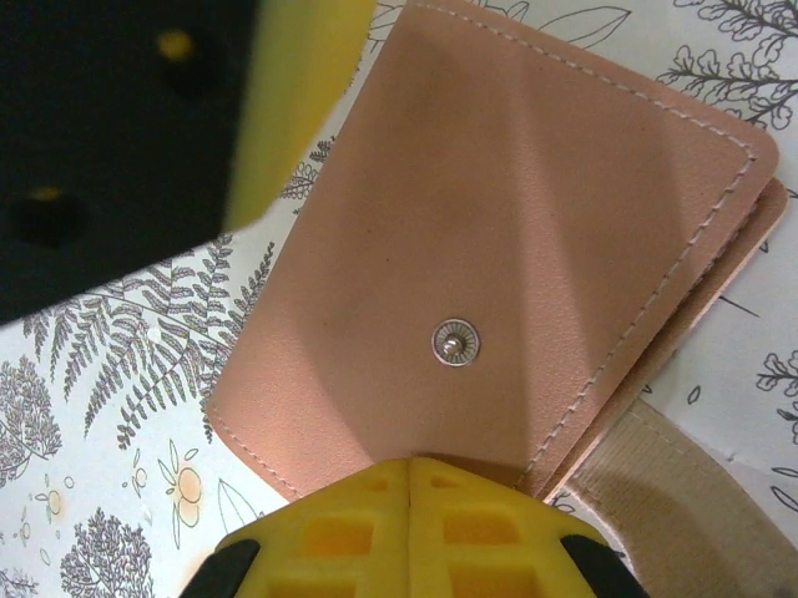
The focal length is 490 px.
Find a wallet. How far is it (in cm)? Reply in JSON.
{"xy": [528, 214], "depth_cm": 8.3}
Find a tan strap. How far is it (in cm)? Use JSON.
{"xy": [693, 532], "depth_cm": 8.1}
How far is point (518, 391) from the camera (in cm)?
8.5
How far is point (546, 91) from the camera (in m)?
0.081
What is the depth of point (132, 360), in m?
0.162
